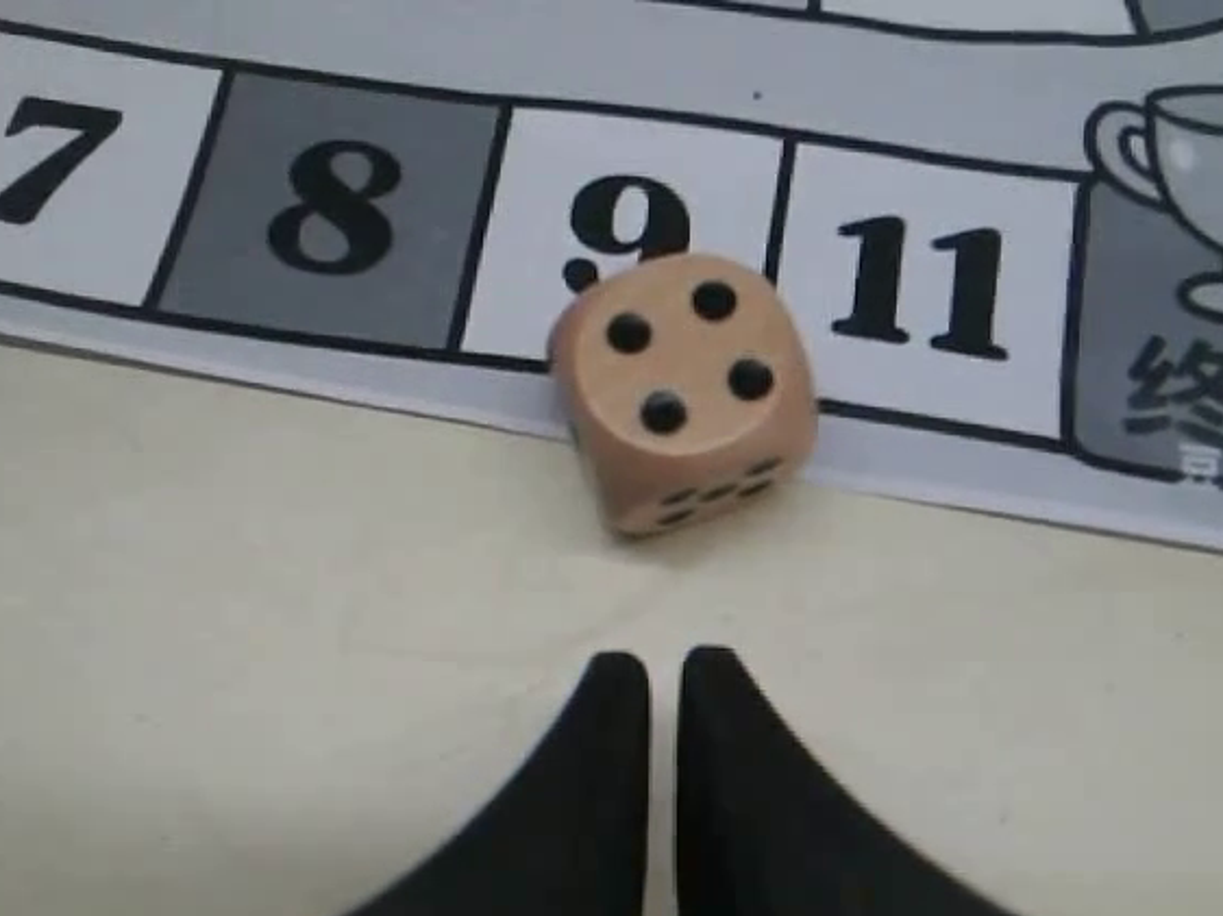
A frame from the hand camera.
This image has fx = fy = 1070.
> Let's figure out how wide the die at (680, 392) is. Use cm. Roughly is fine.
Looks like 3 centimeters.
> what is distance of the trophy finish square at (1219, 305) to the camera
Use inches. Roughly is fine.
Estimated at 6 inches.
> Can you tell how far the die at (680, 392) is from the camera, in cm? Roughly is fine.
Depth: 13 centimeters.
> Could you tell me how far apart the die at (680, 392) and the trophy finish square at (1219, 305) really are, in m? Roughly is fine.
Straight line: 0.09 meters.
